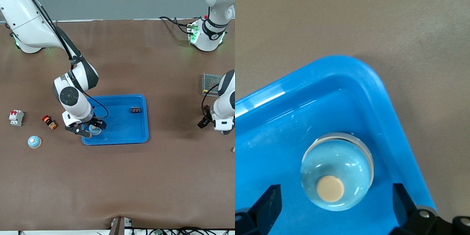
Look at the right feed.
* **fingertips to the light blue dome bell @ column 337, row 171:** 3 centimeters
